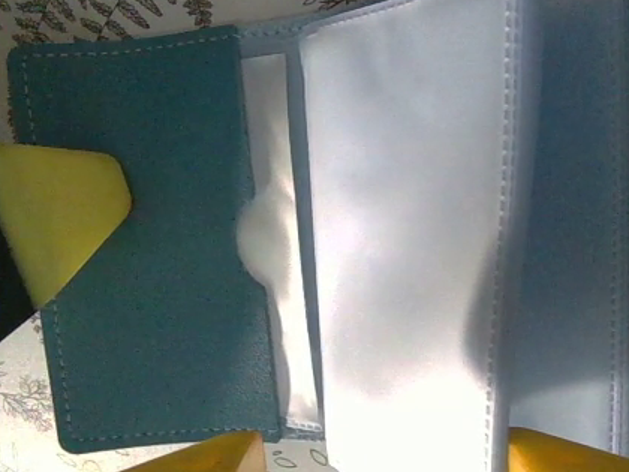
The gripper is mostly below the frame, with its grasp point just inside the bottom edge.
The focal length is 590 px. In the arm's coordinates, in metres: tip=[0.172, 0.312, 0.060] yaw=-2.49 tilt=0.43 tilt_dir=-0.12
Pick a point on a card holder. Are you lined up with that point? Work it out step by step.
Card holder: at (159, 285)
Going straight down, the gripper lands at: (405, 416)
Offset right in the image ≈ -0.069 m
Offset up in the image ≈ 0.016 m
Image right, in the arm's axes = (cos(yaw), sin(yaw)) = (cos(-2.49), sin(-2.49)) = (-0.795, -0.606)
Image up, in the arm's axes = (-sin(yaw), cos(yaw)) = (0.606, -0.795)
Move = offset right · image right + offset up · image up = -0.069 · (-0.795, -0.606) + 0.016 · (0.606, -0.795) = (0.065, 0.029) m
New position = tip + move = (0.172, 0.312) + (0.065, 0.029) = (0.237, 0.341) m
Length of the move = √(0.065² + 0.029²) = 0.071 m
Lined up (within 0.02 m)? 0.071 ≥ 0.02, so no
